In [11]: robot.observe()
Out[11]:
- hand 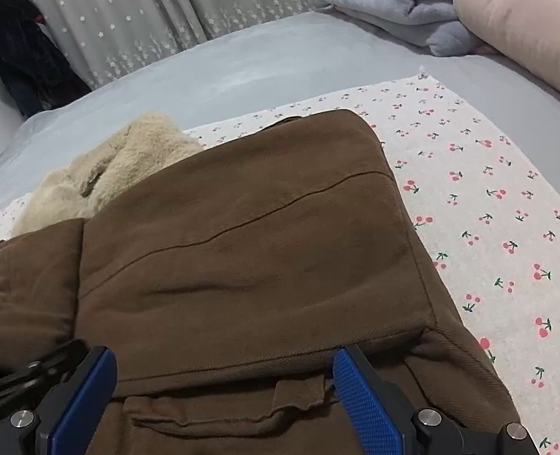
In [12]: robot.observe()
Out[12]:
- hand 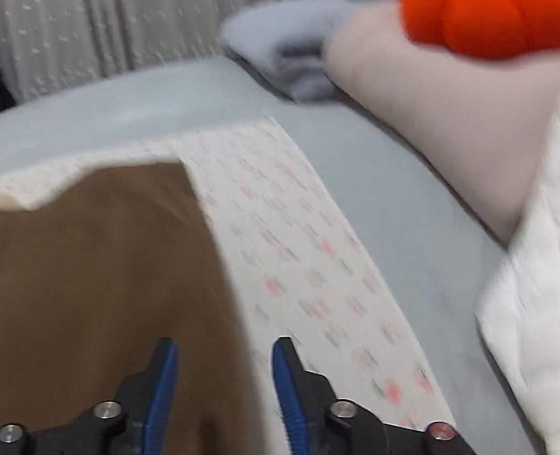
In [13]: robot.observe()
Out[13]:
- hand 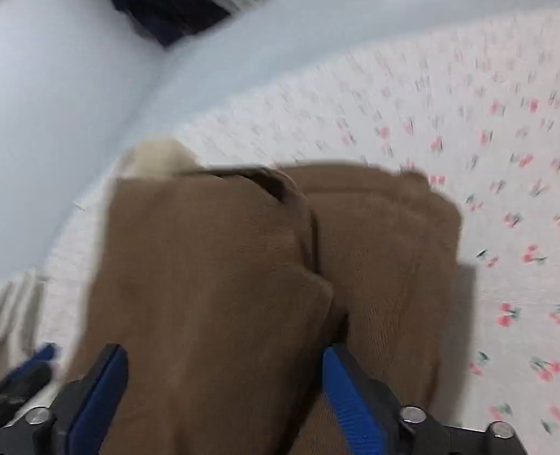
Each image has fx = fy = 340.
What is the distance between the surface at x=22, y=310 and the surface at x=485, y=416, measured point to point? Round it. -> 0.76m
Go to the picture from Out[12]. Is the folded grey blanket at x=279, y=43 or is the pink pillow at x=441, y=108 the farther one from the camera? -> the folded grey blanket
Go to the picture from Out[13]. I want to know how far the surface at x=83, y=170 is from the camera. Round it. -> 1.55m
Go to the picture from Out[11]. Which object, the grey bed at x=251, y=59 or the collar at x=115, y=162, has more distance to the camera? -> the grey bed
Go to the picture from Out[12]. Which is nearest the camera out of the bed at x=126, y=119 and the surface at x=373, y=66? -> the surface at x=373, y=66
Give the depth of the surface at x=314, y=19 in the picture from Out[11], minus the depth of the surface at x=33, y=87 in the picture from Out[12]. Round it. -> -0.85m
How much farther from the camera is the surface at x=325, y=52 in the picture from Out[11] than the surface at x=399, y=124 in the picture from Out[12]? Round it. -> 0.11m
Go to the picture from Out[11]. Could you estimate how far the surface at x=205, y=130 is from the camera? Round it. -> 0.45m
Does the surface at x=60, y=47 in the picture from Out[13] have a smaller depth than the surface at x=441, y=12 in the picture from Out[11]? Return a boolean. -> false
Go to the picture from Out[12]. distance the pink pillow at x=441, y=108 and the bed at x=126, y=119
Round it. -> 0.58m
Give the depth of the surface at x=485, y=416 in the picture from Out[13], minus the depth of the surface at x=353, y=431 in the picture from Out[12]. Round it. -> 0.06m
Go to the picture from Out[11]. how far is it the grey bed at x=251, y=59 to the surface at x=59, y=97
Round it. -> 1.89m
